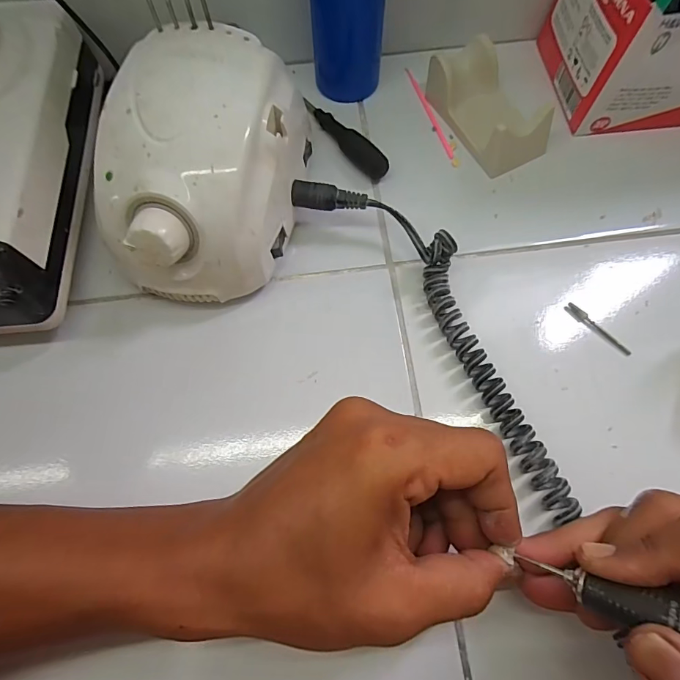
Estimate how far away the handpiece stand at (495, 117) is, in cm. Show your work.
Edges: (437, 53), (526, 163)
Real size: about 10.0 cm
Size in pixels = sqrt((526 - 437)^2 + (163 - 53)^2) = 141 px
Focal length: about 420 px
Depth = focal length * real size / size in pixels = 420 * 10.0 / 141 = 29.8 cm
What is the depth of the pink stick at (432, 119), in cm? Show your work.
Edges: (406, 69), (454, 160)
Real size: about 7.7 cm
Size in pixels = sqrt((454 - 406)^2 + (160 - 69)^2) = 103 px
Depth = focal length * real size / size in pixels = 420 * 7.7 / 103 = 31.4 cm
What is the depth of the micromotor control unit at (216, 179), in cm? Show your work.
Edges: (202, 24), (202, 301)
Real size: about 16.5 cm
Size in pixels = 301 - 24 = 277 px
Depth = focal length * real size / size in pixels = 420 * 16.5 / 277 = 25.0 cm
